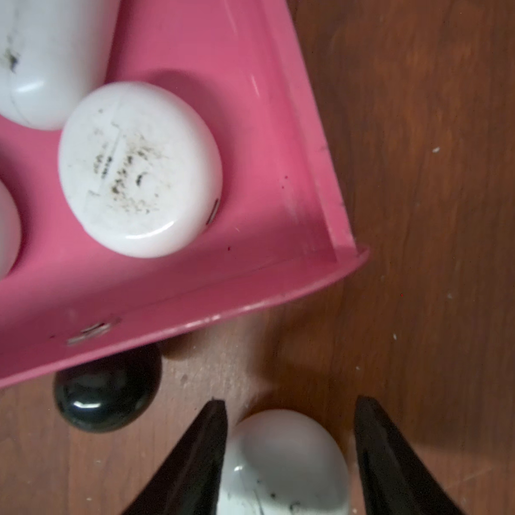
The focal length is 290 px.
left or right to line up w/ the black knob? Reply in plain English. In this image, the black knob sits on the gripper's left.
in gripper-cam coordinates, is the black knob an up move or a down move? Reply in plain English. In image space, the end effector points at the black knob after moving up.
